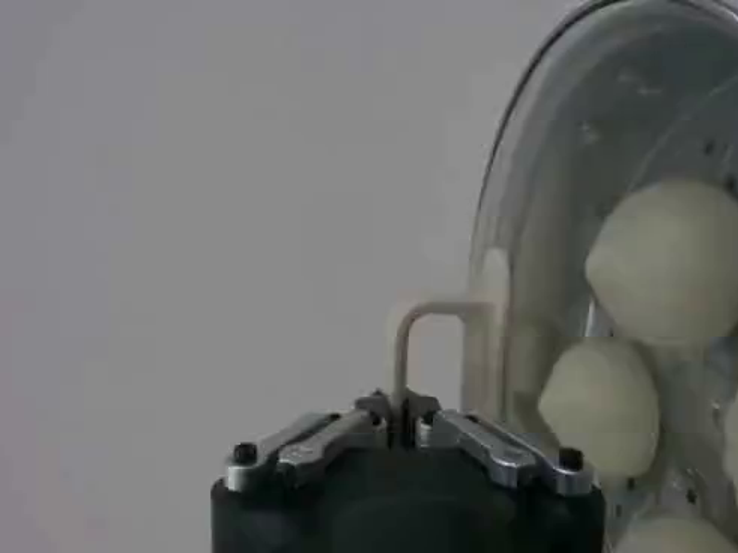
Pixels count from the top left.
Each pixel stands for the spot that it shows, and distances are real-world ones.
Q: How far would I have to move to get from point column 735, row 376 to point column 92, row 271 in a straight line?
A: My estimate is 22.1 inches.
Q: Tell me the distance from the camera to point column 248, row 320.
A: The camera is 21.2 inches from point column 248, row 320.
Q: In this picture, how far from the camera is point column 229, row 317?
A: That's 21.1 inches.
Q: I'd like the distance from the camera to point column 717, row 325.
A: 8.0 inches from the camera.
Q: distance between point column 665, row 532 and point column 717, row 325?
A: About 3.5 inches, straight-line.
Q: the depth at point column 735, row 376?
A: Somewhere near 8.0 inches.
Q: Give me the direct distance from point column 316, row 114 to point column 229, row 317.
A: Best guess: 9.3 inches.
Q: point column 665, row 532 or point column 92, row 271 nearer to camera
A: Point column 665, row 532 is nearer.
